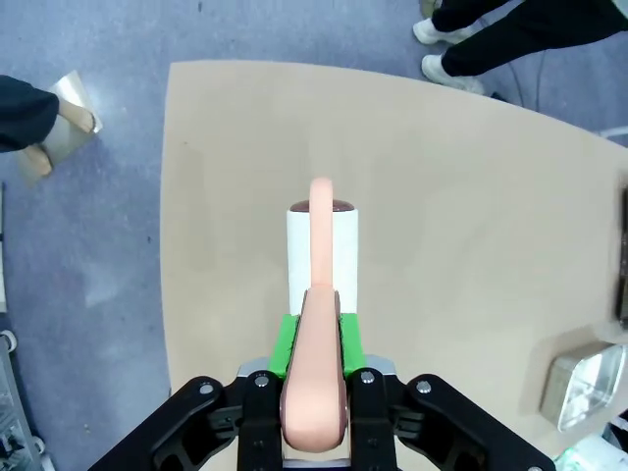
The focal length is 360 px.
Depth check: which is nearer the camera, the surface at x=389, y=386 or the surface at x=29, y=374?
surface at x=389, y=386
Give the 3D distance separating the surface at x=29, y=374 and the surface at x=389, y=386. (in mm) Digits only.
1404
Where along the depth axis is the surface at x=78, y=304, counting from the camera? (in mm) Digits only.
990
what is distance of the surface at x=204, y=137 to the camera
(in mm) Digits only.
319
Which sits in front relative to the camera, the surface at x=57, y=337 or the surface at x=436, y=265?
surface at x=436, y=265
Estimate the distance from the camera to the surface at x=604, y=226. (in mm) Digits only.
465
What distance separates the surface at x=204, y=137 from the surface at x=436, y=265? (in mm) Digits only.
278
